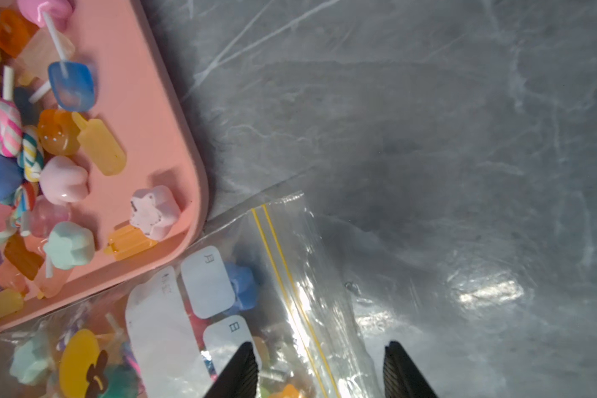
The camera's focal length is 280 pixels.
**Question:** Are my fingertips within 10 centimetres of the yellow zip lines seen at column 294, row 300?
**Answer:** Yes.

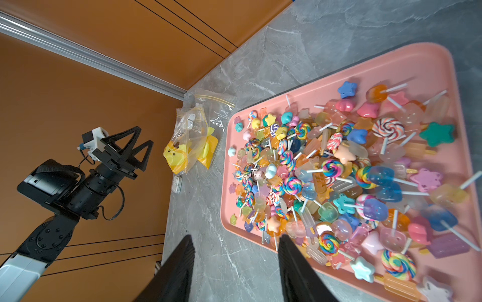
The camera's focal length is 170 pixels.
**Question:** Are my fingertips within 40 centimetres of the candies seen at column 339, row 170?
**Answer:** Yes.

